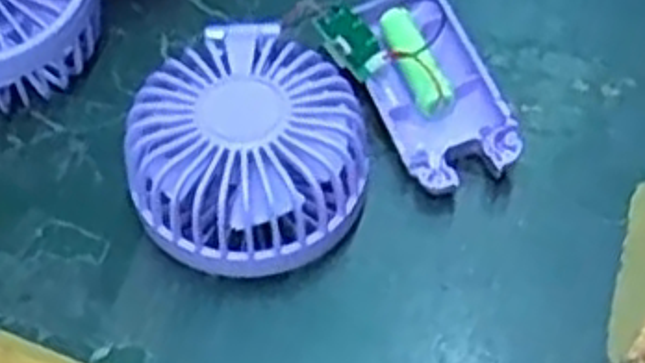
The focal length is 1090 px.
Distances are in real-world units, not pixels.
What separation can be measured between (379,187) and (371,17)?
0.258 ft

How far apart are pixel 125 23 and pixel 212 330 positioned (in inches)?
6.09

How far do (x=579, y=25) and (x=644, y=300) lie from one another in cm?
13.3

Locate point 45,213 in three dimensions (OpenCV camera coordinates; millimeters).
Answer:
(-106, 12, 419)

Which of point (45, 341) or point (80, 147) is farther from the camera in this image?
point (80, 147)

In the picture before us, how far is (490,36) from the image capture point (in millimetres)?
459

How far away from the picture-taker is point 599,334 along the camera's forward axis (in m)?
0.380

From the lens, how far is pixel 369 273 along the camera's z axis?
400 mm

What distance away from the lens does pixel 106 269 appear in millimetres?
403

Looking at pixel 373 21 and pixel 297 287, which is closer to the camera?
pixel 297 287

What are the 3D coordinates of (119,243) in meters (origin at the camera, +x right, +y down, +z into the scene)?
(-0.076, 0.023, 0.409)

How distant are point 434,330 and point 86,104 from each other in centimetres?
17.3

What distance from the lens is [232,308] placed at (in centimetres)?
39.4

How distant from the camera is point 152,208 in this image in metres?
0.387

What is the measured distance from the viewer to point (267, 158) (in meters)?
0.375

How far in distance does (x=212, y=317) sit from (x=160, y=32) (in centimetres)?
14.0

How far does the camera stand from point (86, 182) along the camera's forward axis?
42.8 centimetres

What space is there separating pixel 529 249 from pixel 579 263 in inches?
0.74

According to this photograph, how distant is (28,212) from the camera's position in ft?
1.378

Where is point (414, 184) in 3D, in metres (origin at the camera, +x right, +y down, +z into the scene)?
(0.035, 0.001, 0.417)

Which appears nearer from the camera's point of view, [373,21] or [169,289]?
[169,289]
